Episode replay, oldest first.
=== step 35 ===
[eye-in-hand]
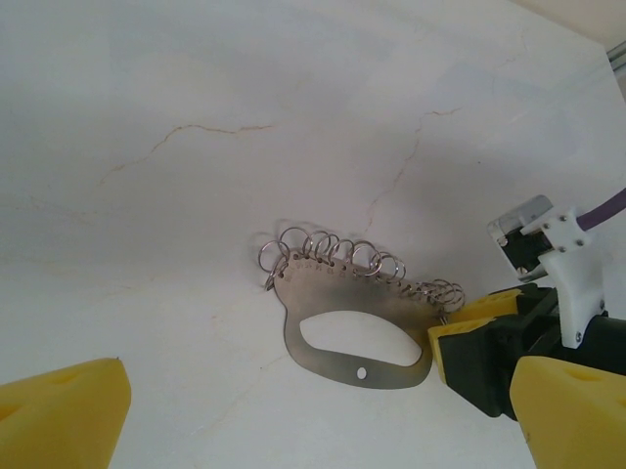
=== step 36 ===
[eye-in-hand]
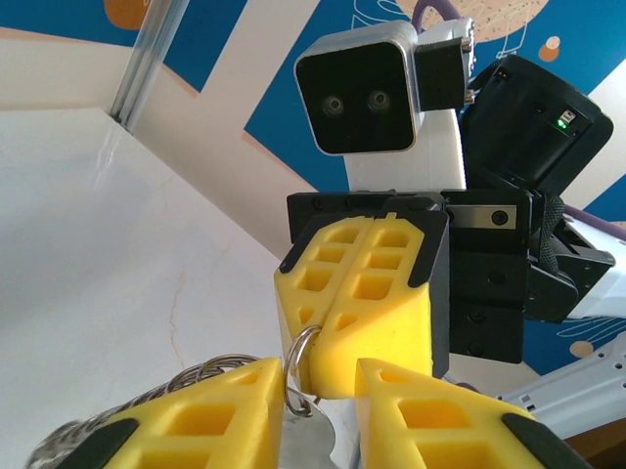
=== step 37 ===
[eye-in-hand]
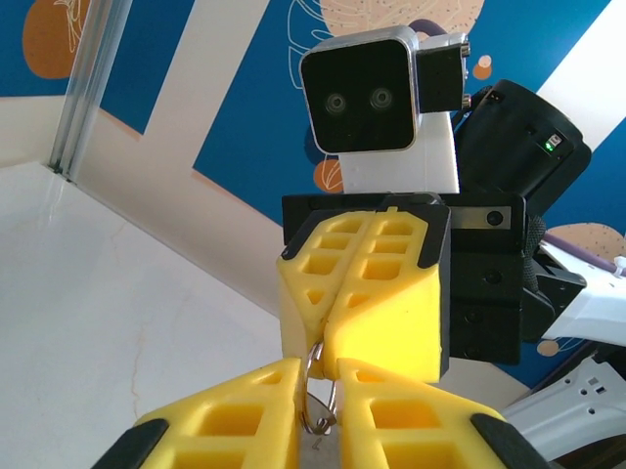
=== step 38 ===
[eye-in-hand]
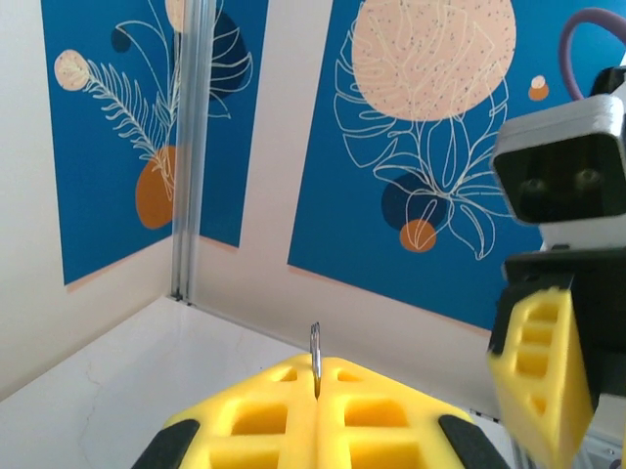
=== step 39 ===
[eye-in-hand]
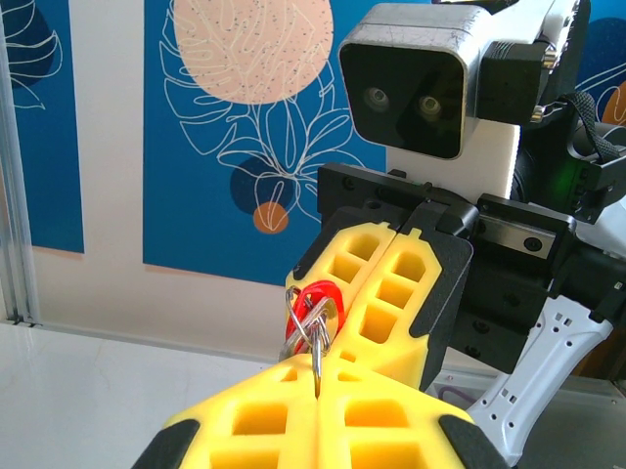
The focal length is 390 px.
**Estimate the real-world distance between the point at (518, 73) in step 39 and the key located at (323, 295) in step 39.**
Just about 8.2 cm.

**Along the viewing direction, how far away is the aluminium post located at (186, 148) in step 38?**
That's 74.4 cm.

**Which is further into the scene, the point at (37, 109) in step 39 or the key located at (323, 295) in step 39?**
The point at (37, 109) in step 39, it's more distant.

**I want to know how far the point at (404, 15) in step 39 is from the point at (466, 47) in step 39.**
Roughly 2.5 cm.

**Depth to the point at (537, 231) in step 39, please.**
Estimated at 13.8 cm.

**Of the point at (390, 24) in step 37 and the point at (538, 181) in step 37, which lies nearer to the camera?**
I'd say the point at (538, 181) in step 37.

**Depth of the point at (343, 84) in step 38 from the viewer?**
About 63.7 cm from the camera.

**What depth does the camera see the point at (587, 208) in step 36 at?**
Estimated at 59.9 cm.

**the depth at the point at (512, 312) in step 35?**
Depth: 26.3 cm.

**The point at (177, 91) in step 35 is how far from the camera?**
The camera is 26.6 cm from the point at (177, 91) in step 35.

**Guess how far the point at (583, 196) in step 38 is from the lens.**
Roughly 15.3 cm from the viewpoint.

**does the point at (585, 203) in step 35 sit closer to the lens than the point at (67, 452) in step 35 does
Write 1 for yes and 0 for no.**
0

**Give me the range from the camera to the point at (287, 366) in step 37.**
8.4 cm, roughly.

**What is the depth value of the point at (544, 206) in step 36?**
It's roughly 21.9 cm from the lens.

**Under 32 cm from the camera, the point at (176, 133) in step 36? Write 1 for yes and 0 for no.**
0

